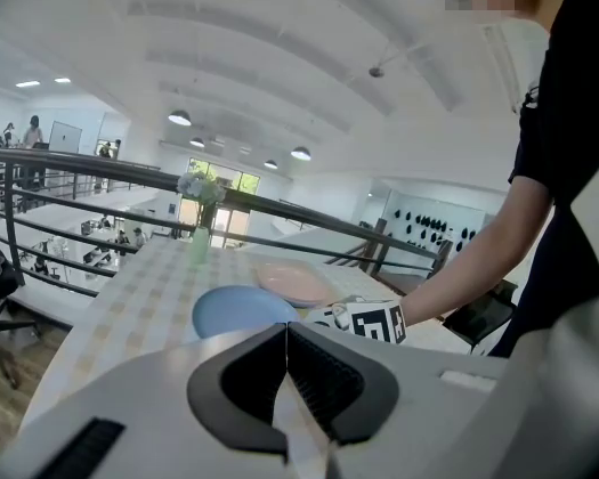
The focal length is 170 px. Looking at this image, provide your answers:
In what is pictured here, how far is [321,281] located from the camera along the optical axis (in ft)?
2.504

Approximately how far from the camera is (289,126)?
423.0cm

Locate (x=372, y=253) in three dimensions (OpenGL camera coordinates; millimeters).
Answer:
(1403, -277, -3198)

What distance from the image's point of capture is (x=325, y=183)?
197.75 inches

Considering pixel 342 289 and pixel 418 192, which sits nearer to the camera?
pixel 342 289

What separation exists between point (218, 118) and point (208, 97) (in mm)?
812

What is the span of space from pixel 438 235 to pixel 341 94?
3768 millimetres

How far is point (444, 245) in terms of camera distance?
6.863 ft

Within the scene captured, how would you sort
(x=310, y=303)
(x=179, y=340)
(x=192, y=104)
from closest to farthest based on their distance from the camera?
(x=179, y=340)
(x=310, y=303)
(x=192, y=104)

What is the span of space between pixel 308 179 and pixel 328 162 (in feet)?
2.959

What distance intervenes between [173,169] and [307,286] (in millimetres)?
6748

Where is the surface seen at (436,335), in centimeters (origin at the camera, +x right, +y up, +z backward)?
(54.2, -38.0, -53.6)

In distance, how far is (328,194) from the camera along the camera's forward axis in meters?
4.935

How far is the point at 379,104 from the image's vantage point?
282.5 cm

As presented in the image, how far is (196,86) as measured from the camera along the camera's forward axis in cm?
279.2

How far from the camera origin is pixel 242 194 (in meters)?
0.808

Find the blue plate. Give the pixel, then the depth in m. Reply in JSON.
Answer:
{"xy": [242, 309], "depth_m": 0.408}

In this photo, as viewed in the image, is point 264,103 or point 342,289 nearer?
point 342,289
